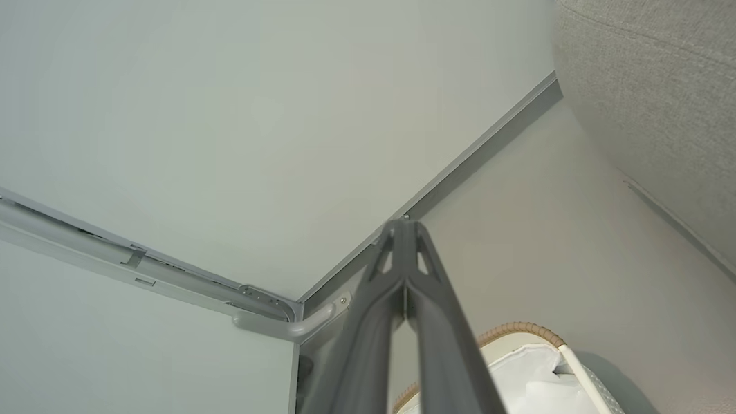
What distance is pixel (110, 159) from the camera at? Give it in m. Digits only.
0.638
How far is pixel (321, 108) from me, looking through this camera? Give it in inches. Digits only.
25.0
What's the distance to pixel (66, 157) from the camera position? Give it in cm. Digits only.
61.9
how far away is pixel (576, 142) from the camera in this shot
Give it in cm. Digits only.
59.0
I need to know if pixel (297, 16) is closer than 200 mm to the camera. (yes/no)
No
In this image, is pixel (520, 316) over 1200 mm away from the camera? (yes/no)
No
